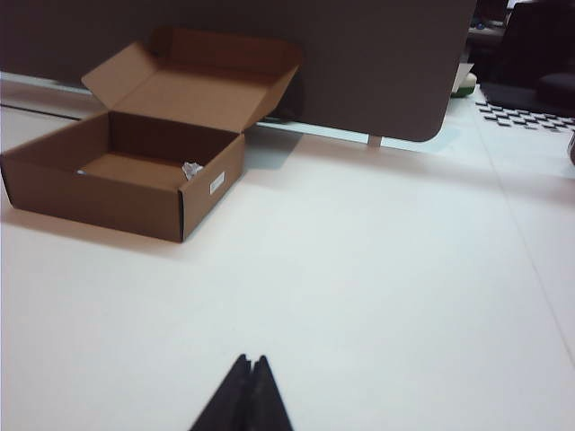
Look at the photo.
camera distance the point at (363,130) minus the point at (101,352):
420 mm
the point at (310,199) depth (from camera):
530 mm
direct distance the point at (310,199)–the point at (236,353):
262 mm
